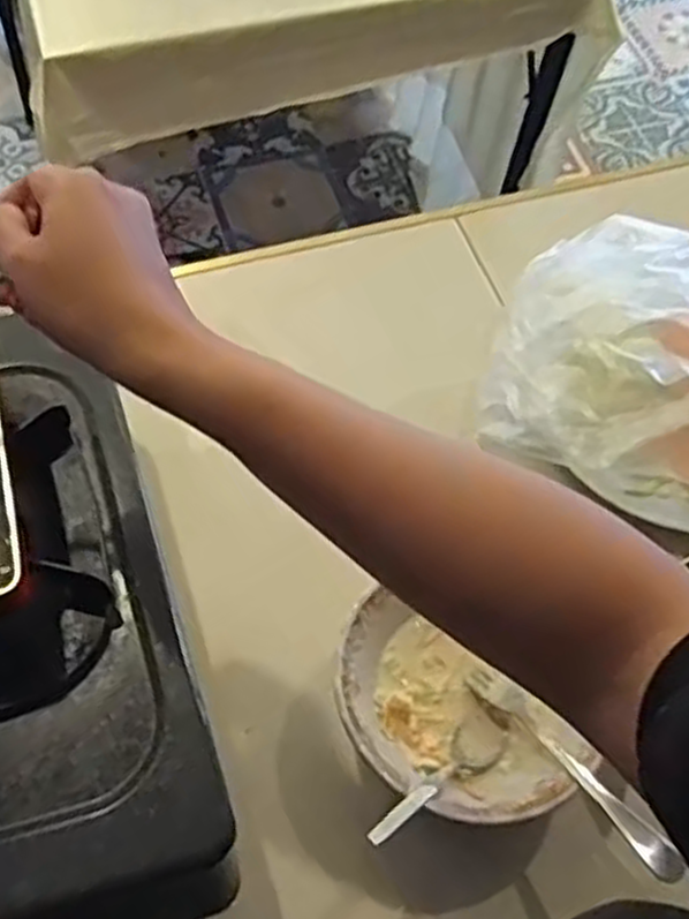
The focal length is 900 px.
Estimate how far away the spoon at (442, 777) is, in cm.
53.3
